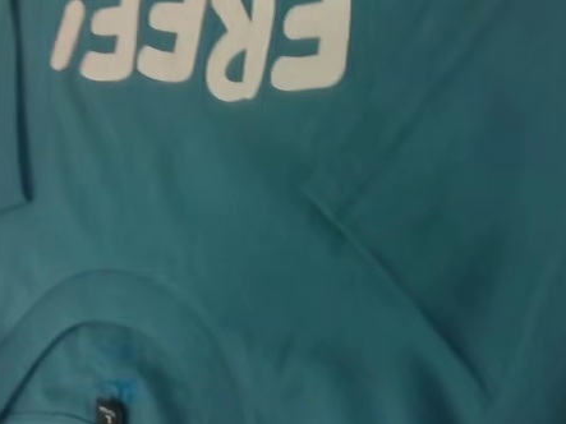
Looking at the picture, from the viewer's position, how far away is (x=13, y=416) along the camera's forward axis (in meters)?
0.390

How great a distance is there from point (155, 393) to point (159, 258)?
0.057 m

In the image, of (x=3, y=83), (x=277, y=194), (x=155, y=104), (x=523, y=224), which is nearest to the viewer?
(x=523, y=224)

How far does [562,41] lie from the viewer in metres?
0.240

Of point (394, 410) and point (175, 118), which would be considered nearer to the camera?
point (394, 410)

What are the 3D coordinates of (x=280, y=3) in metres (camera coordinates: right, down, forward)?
(-0.001, -0.083, 0.309)

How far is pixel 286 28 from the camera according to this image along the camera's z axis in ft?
1.003

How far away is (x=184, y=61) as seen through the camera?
0.338m

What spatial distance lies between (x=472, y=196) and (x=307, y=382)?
3.60 inches

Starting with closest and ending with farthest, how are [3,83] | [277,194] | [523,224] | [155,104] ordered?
[523,224] → [277,194] → [155,104] → [3,83]

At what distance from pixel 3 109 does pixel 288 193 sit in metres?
0.197

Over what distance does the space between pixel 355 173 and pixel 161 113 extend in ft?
0.347

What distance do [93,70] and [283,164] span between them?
12.5 cm

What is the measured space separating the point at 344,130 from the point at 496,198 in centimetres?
6.4

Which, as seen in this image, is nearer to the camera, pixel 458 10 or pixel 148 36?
pixel 458 10

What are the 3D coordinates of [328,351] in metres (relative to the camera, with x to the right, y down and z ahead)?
(0.017, 0.051, 0.280)

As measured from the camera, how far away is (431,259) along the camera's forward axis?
0.857 feet

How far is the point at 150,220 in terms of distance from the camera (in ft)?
1.125

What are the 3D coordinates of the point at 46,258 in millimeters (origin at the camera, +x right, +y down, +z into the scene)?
(-116, 23, 386)

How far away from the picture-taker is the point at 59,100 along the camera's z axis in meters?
0.389

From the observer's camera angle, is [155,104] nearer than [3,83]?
Yes

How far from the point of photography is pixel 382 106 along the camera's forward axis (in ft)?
0.908

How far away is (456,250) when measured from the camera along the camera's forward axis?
0.842ft
